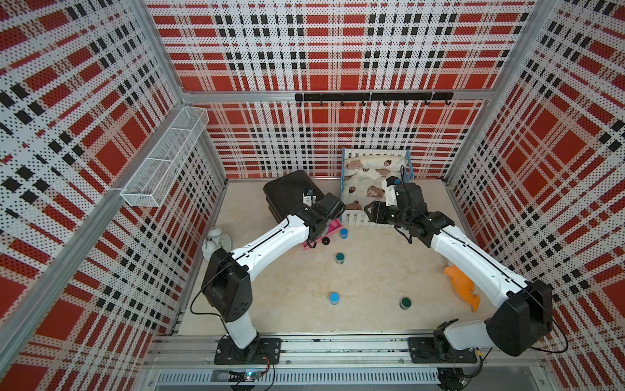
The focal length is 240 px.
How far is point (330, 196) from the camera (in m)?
0.663
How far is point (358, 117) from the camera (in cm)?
102.2
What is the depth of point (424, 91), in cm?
92.0
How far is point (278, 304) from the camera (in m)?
0.846
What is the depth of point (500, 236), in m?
0.919
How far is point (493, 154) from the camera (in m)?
0.951
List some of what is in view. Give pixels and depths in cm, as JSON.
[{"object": "dark green paint can", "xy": [405, 304], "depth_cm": 81.6}]
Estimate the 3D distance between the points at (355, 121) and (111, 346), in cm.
108.5
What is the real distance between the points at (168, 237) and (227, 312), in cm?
56.1
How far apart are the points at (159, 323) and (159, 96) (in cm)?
77.3
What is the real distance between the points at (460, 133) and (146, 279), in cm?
132.8
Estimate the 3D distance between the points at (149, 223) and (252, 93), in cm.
58.1
